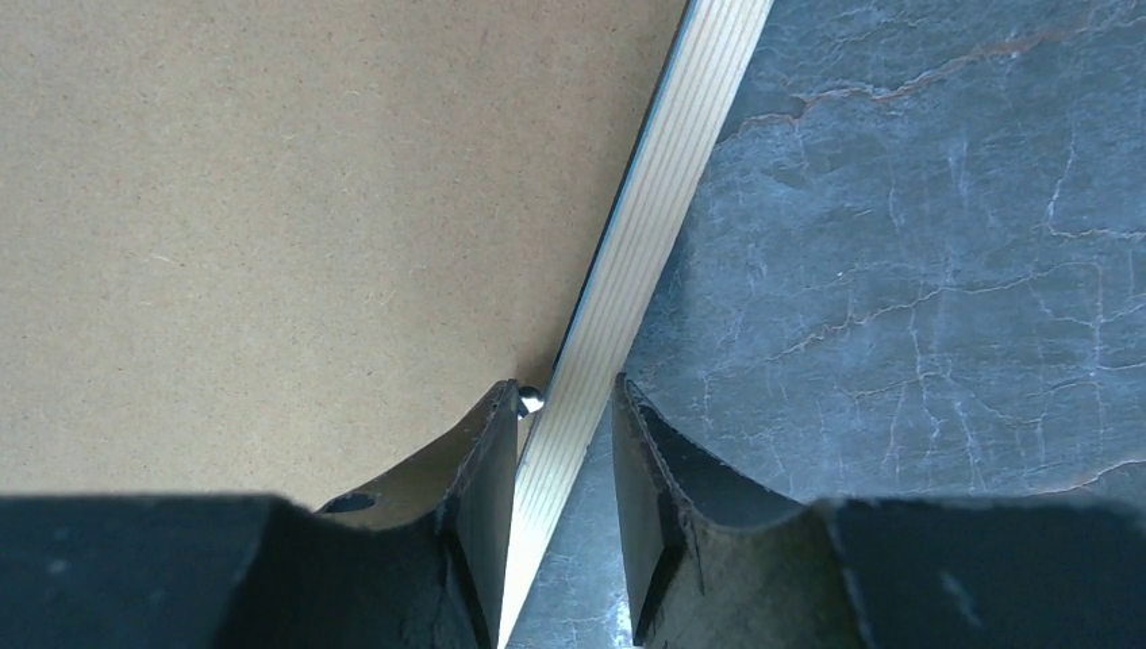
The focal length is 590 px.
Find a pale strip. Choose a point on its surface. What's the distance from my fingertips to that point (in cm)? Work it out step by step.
Where the fingertips would meet: pixel (563, 392), depth ≈ 15.0 cm
Pale strip: pixel (681, 148), depth ≈ 13.7 cm
Ahead = object depth − fingertip depth = 13.7 − 15.0 = -1.3 cm
Right of the fingertips ≈ 2.8 cm
Down from the fingertips ≈ -5.9 cm
Distance = √(ahead² + right² + down²) = √((-1.3)² + 2.8² + (-5.9)²) = 6.7 cm
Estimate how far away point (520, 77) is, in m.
0.134
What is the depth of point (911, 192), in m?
0.146
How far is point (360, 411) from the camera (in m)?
0.164
